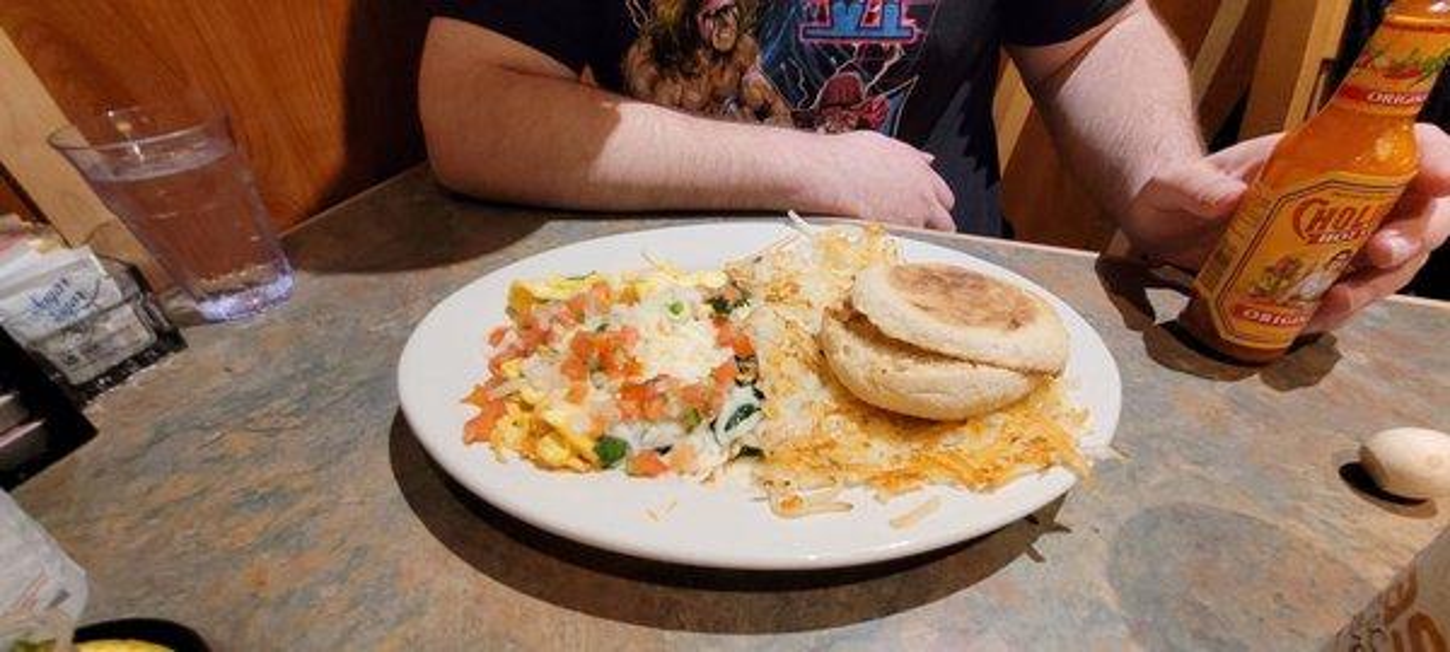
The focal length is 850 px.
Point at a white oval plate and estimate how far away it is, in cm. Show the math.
Pixel: (689, 503)
Edges: (399, 392), (1071, 474)
Apparent size = √((1071 - 399)² + (474 - 392)²) = 677 px
Real size ≈ 27.2 cm
Distance = focal length · real size / apparent size = 850 · 27.2 / 677 = 34.2 cm
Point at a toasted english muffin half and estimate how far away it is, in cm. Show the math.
Pixel: (914, 375)
Edges: (822, 348), (1018, 399)
Apparent size = √((1018 - 822)² + (399 - 348)²) = 203 px
Real size ≈ 8.7 cm
Distance = focal length · real size / apparent size = 850 · 8.7 / 203 = 36.4 cm
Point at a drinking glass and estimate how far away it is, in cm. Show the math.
Pixel: (184, 201)
Edges: (107, 112), (276, 303)
Apparent size = √((276 - 107)² + (303 - 112)²) = 255 px
Real size ≈ 14.8 cm
Distance = focal length · real size / apparent size = 850 · 14.8 / 255 = 49.3 cm
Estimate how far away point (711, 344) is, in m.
0.436
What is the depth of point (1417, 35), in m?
0.354
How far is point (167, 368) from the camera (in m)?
0.458
